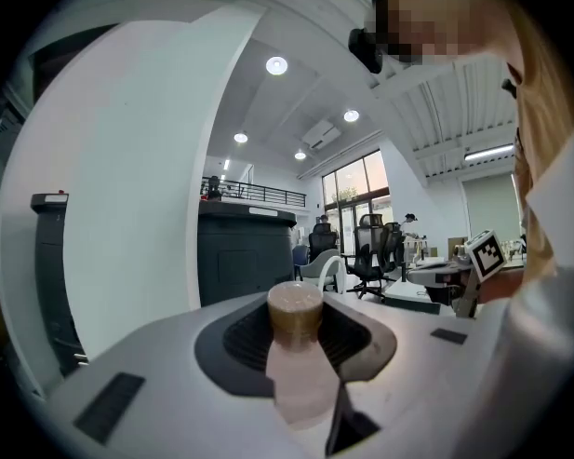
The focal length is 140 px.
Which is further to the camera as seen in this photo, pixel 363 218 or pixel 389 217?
pixel 389 217

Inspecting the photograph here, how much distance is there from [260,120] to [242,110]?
0.656 metres

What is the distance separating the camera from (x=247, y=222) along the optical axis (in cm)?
54.8

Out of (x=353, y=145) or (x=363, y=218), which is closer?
(x=363, y=218)

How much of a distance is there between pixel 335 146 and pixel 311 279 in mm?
5268

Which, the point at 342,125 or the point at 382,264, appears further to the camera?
the point at 342,125

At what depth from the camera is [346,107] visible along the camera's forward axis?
323.7 cm

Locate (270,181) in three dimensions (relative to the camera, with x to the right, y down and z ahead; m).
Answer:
(-0.729, -2.093, 5.864)

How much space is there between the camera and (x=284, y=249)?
674 mm

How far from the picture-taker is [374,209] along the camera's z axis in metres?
4.537

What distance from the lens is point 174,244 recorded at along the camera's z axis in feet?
0.521

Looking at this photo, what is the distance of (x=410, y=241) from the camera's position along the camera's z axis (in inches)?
111.57

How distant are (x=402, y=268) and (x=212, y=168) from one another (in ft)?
20.259

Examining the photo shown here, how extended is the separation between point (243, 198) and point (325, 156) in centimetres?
372.1

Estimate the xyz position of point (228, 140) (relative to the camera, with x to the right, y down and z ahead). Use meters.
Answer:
(-2.094, -3.153, 4.279)

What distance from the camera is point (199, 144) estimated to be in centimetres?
18.5

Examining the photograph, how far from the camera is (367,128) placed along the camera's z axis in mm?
3720
